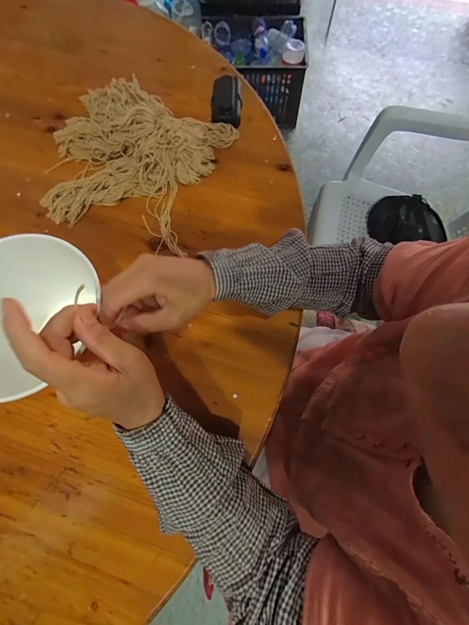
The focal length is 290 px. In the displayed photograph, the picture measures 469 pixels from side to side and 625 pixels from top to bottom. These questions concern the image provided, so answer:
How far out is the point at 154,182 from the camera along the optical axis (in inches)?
17.99

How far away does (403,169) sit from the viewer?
144.2cm

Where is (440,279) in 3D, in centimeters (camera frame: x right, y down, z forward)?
(18.8, -3.0, 26.5)

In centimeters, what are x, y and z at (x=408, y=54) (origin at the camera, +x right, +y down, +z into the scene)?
(99.6, -147.4, 166.8)

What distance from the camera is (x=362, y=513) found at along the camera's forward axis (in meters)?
0.26

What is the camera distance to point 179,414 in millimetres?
264

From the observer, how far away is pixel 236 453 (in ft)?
0.98

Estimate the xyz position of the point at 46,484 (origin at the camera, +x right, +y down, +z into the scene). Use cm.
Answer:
(-22.4, 20.5, 34.3)

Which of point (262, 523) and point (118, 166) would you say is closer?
point (262, 523)

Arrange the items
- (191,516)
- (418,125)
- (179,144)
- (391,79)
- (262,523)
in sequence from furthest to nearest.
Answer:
(391,79) → (418,125) → (179,144) → (262,523) → (191,516)

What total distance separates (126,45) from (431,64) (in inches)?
74.73

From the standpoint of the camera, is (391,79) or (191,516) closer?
(191,516)

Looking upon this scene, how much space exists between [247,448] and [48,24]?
35.70 inches

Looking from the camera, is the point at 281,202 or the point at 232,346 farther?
the point at 281,202

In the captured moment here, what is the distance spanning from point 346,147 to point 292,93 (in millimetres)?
367

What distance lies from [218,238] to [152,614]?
460 mm

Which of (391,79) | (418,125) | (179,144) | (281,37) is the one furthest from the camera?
(391,79)

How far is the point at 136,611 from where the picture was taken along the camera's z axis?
0.993ft

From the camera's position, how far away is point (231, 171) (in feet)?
1.61

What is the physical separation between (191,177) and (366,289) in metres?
0.32

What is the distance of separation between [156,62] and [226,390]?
0.64 meters

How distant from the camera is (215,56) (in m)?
0.56

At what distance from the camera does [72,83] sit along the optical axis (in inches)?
21.76
